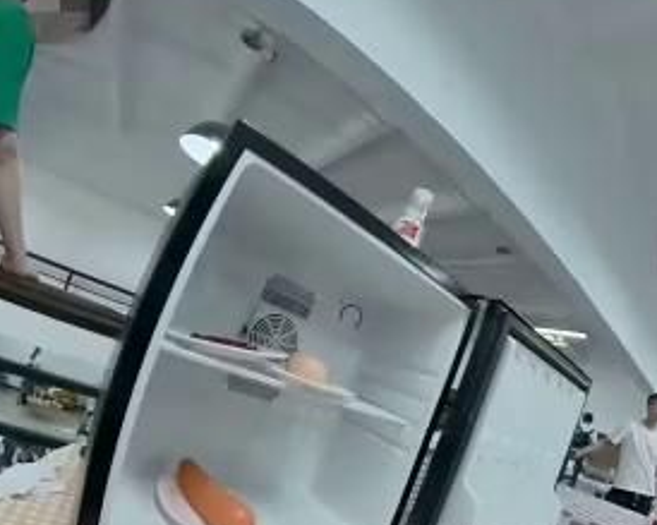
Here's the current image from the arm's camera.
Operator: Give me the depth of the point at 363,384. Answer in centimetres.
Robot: about 62.4 cm
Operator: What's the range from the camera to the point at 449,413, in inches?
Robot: about 18.3 in
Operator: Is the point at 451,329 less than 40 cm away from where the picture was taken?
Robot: nope
